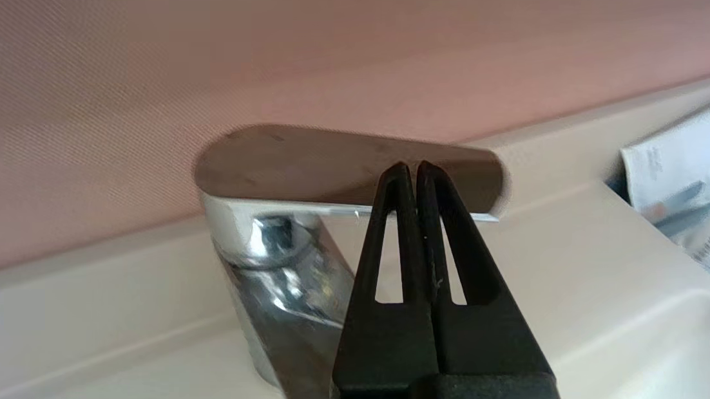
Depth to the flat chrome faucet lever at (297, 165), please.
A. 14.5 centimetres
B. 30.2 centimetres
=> A
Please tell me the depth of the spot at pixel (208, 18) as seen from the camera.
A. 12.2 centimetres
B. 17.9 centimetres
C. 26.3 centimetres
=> B
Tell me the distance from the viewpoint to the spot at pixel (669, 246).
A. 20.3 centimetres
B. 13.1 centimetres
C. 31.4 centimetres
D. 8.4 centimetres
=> C
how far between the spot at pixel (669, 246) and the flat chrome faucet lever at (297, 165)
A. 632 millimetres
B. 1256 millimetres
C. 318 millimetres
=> C
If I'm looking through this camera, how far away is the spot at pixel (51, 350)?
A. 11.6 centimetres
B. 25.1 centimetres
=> B
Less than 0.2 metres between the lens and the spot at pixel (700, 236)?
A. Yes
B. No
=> B
